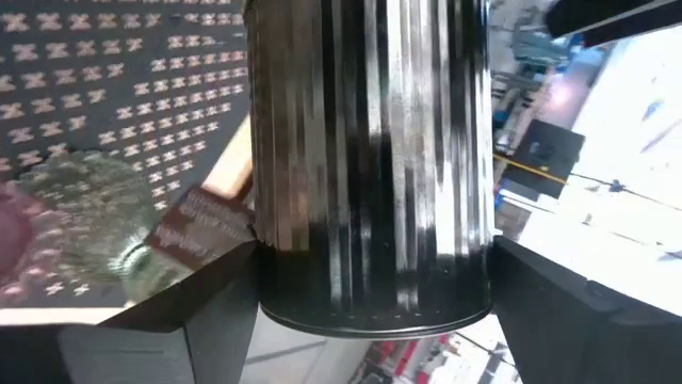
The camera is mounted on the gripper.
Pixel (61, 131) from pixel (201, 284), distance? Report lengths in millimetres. Somewhere around 143 mm.
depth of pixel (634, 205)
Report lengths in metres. Estimated at 2.771 m.
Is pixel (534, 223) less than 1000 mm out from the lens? no
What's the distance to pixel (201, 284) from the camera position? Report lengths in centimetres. Around 7.4 cm.
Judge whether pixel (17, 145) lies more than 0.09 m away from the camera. yes
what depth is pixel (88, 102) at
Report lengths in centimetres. I'd say 16.7 cm.
